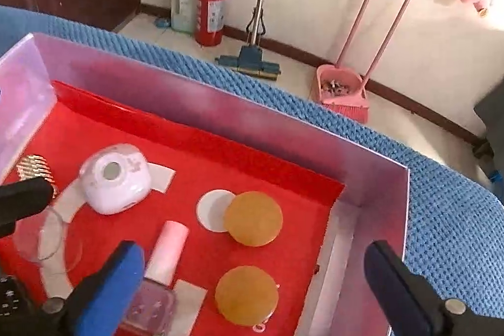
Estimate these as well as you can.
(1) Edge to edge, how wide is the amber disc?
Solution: 3.8 centimeters
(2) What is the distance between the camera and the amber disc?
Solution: That's 19.6 centimeters.
